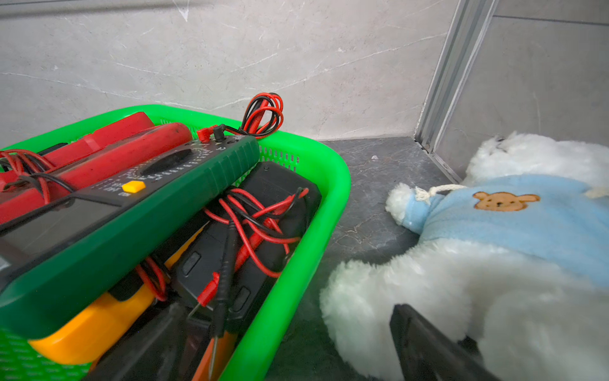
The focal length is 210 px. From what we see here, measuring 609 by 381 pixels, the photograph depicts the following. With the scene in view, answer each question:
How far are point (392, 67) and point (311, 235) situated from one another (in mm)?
351

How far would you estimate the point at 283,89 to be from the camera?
1.264 feet

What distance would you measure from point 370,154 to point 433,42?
7.37 inches

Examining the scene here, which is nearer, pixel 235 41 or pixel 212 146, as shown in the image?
pixel 212 146

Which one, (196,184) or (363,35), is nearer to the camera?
(196,184)

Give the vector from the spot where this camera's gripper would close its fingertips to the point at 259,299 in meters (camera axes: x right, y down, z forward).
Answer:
(-0.022, 0.013, 0.039)

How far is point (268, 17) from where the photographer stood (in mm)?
326

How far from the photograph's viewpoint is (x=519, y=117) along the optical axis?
27.4 cm

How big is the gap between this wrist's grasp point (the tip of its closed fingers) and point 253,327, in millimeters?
25

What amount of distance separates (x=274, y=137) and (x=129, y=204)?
0.162 metres

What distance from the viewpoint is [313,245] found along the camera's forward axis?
0.439ft

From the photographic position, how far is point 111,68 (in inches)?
14.59

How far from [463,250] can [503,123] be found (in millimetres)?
238

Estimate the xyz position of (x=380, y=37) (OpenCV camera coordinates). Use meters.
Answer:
(0.139, -0.226, 0.338)

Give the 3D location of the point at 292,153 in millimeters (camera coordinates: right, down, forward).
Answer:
(-2, -39, 238)

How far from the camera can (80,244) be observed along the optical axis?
9.2 cm

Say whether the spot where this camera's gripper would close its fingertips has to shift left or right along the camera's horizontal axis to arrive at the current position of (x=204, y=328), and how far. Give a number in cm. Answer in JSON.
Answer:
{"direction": "left", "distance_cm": 6.1}

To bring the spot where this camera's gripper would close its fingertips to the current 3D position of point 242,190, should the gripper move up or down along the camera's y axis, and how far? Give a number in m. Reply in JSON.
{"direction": "up", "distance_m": 0.051}

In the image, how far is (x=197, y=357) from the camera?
0.132m

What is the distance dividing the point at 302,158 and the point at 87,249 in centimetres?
18.1

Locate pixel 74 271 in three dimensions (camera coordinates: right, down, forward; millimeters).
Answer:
(-92, 31, 89)

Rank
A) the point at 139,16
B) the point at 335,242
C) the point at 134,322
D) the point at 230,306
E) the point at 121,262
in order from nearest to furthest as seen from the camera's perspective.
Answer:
the point at 121,262 → the point at 230,306 → the point at 134,322 → the point at 335,242 → the point at 139,16

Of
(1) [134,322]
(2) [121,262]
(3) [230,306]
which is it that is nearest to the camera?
(2) [121,262]

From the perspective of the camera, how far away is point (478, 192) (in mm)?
198

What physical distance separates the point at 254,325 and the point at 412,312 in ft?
0.233

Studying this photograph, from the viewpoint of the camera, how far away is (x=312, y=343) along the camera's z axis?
0.594 ft

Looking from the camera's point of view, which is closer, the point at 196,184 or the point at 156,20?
the point at 196,184
